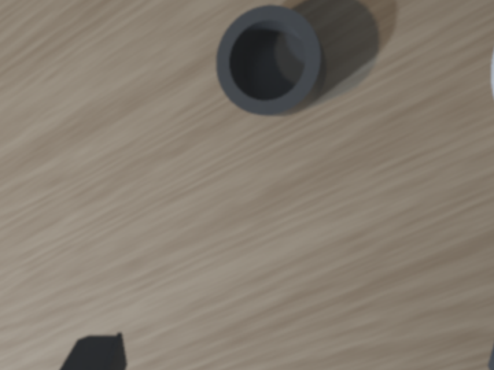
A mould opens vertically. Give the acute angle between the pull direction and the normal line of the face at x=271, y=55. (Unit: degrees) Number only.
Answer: 0
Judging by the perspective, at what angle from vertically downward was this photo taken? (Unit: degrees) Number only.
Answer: 19
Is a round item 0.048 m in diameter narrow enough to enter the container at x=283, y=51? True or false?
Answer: false
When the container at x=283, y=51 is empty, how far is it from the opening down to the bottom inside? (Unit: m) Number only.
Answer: 0.012
